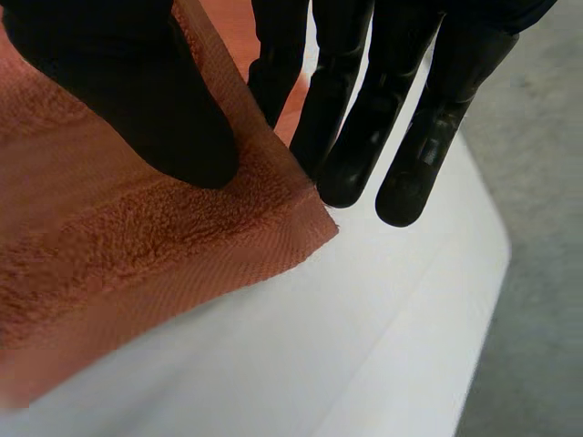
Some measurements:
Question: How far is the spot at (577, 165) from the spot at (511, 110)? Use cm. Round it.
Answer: Approximately 12 centimetres

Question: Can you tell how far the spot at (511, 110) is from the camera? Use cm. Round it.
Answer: Approximately 54 centimetres

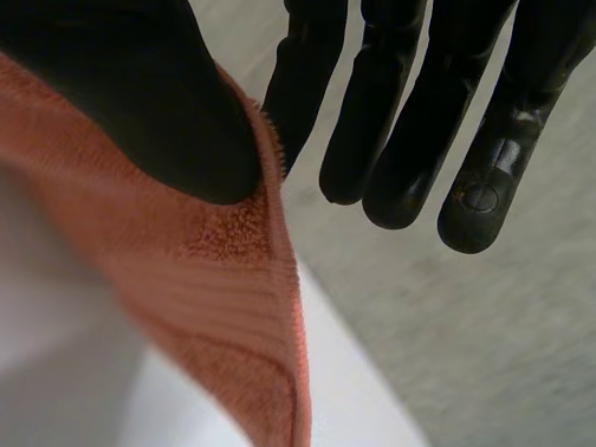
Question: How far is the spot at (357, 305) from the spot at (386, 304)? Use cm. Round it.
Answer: Approximately 4 centimetres

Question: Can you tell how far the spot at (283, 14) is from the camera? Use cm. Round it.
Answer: Approximately 68 centimetres

